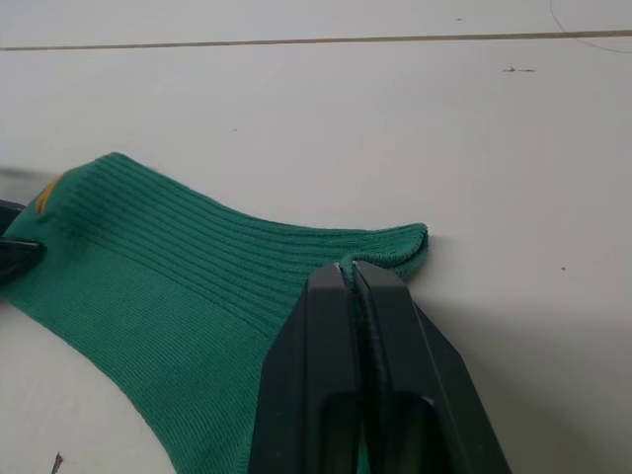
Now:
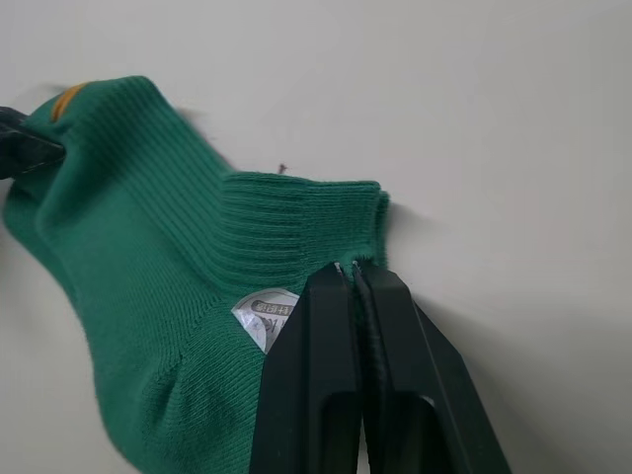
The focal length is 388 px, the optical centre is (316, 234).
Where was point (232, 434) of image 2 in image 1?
out of view
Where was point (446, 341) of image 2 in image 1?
on the gripper
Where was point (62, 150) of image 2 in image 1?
moved
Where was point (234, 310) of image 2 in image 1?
out of view
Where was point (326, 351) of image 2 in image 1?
on the gripper
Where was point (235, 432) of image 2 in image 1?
out of view
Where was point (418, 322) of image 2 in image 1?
on the gripper
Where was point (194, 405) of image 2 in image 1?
out of view
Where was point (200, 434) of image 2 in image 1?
out of view
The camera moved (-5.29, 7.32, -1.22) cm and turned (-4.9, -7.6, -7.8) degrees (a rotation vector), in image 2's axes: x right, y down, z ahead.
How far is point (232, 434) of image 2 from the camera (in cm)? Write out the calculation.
Same point in image 1: out of view, so can't triangulate
Depth by eye ≈ 9.0 cm
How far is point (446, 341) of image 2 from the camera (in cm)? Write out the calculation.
Same point in image 1: it moves with the camera, so can't triangulate
Depth by eye ≈ 6.7 cm
